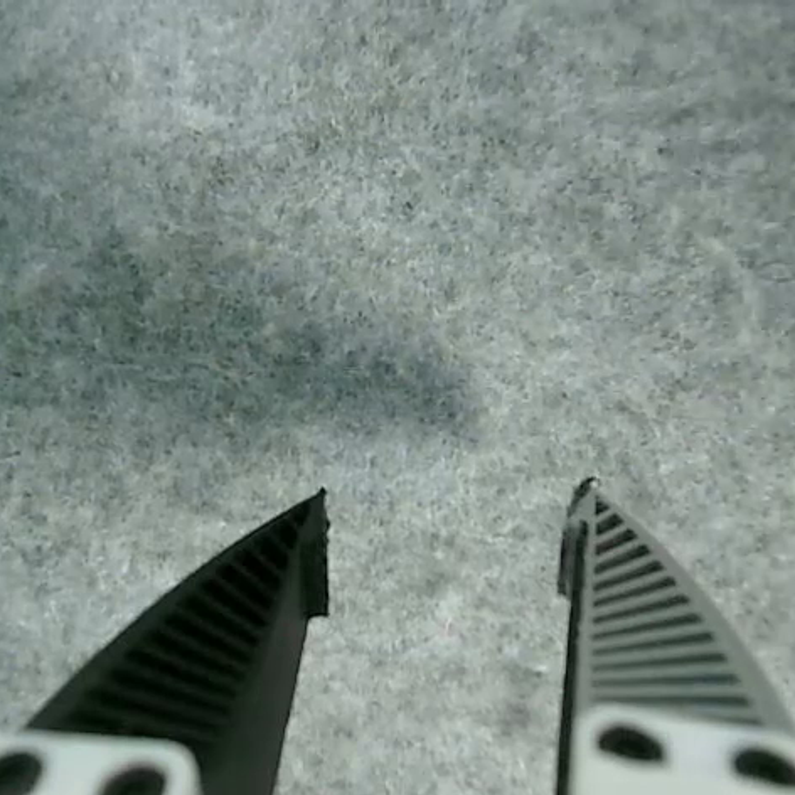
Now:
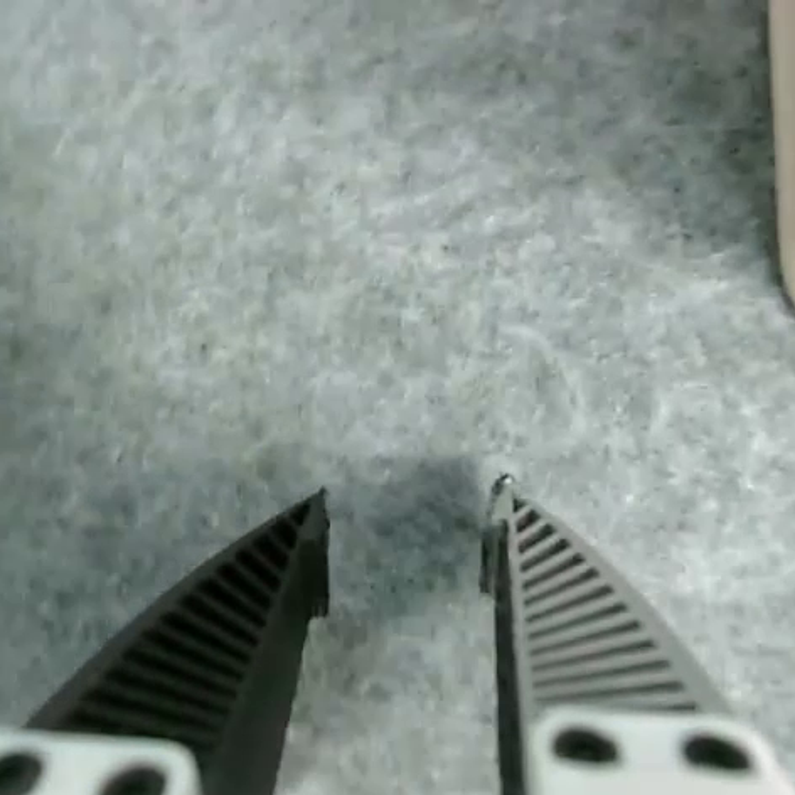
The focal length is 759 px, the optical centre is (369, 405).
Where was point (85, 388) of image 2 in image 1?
[286, 225]
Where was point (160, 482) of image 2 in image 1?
[350, 327]
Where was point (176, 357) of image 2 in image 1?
[379, 211]
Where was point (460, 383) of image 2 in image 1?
[646, 282]
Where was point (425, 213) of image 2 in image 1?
[648, 108]
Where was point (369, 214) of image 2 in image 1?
[593, 99]
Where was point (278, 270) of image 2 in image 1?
[493, 140]
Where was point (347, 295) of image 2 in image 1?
[556, 178]
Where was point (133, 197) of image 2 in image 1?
[357, 35]
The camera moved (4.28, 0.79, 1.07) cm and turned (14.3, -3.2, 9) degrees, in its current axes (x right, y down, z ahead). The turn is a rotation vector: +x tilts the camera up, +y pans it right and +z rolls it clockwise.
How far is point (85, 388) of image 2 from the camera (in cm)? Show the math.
In image 1: (286, 225)
Lens distortion: small
Without the rotation = (286, 225) rotated by (-14.3, 3.2, -9) degrees = (319, 429)
Shift in x = 319 - 85 = 234 px
Pixels from centre = 319 - 369 = -50 px
Depth = (focal length * move right - pixels from centre * move ahead) / shift = (759 * 4.28 - (-50) * 1.07) / 234 = (3248.52 - (-53.5)) / 234 = 3302.02 / 234 = 14.1 cm
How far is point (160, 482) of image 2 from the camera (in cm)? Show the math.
In image 1: (350, 327)
Lens distortion: small
Without the rotation = (350, 327) rotated by (-14.3, 3.2, -9) degrees = (395, 517)
Shift in x = 395 - 160 = 235 px
Pixels from centre = 395 - 369 = 26 px
Depth = (focal length * move right - pixels from centre * move ahead) / shift = (759 * 4.28 - 26 * 1.07) / 235 = (3248.52 - 27.82) / 235 = 3220.7 / 235 = 13.7 cm
